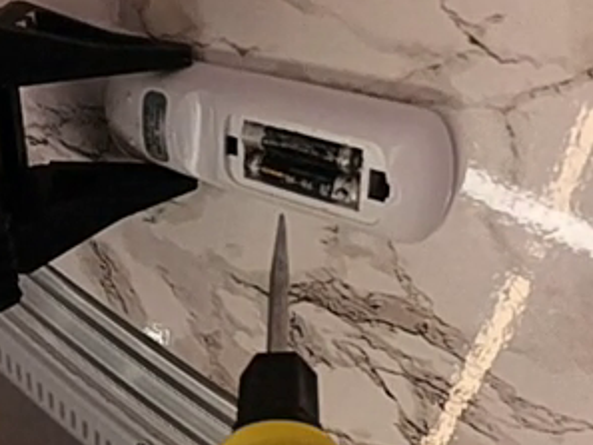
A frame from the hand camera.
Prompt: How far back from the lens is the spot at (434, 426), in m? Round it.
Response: 0.26m

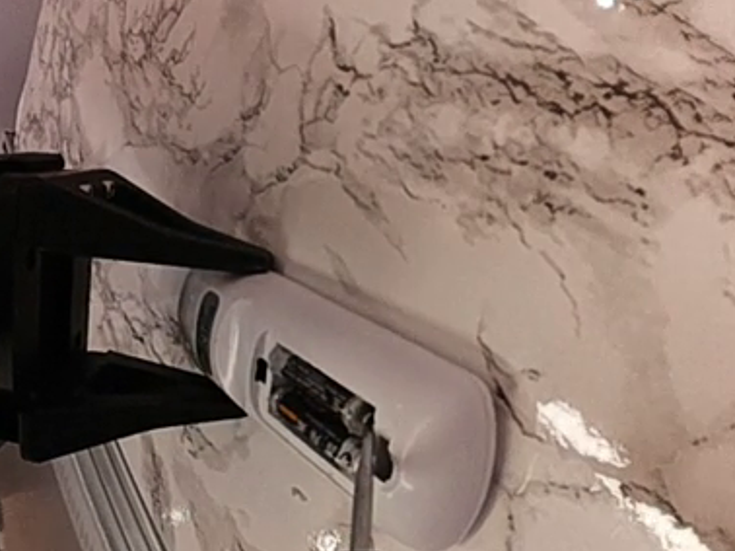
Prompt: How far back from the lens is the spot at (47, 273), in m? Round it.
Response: 0.22m

